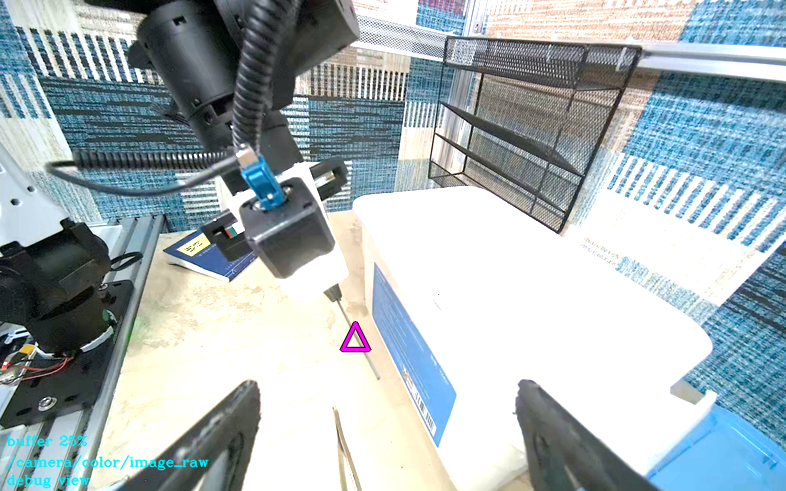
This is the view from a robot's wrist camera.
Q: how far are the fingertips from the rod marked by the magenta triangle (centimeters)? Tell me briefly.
The rod marked by the magenta triangle is 32.8 centimeters away.

